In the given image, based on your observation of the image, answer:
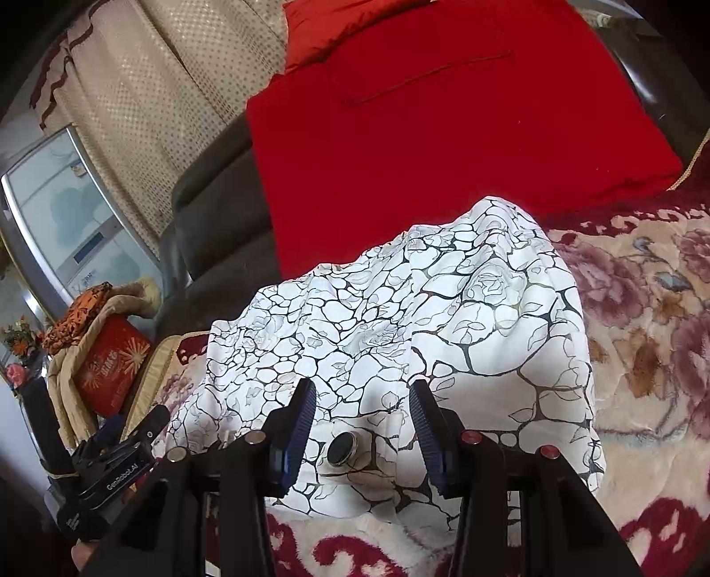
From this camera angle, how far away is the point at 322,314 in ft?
1.059

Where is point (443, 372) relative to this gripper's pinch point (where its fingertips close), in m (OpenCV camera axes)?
(0.059, 0.006, 0.048)

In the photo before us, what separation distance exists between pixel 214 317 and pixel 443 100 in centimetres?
77.4

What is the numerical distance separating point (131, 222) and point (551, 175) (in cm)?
153.2

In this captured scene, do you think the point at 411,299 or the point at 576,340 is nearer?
the point at 576,340

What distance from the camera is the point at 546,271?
0.577 ft

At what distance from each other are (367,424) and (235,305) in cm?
58.4

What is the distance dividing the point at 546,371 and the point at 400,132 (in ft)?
1.530

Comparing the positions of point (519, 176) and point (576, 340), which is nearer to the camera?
point (576, 340)

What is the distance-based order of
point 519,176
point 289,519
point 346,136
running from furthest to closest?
point 346,136 > point 519,176 > point 289,519

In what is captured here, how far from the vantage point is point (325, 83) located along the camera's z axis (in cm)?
45.4

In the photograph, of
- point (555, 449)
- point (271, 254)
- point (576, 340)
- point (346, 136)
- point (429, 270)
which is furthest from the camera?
point (271, 254)

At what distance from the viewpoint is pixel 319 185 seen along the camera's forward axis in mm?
496

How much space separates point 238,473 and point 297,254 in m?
0.509

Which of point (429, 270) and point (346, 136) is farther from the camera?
point (346, 136)

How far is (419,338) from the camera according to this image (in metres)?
0.209

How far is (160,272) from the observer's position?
105.3 cm

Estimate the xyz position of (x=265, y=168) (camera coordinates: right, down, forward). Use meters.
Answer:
(-0.212, -0.328, 0.537)

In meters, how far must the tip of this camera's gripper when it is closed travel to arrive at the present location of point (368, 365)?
0.090

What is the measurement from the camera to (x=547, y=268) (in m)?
0.179

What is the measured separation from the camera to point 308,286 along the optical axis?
376 mm

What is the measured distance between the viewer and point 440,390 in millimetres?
169

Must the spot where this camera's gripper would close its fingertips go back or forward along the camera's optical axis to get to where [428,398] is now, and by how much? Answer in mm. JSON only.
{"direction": "back", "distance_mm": 29}

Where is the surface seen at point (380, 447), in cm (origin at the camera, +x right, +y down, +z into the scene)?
(1.4, 8.1, 14.7)

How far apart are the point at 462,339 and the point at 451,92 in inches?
18.26

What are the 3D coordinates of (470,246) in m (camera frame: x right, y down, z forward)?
(0.116, -0.066, 0.255)

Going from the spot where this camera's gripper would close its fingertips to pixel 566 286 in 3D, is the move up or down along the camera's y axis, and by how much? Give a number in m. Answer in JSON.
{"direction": "up", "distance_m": 0.054}
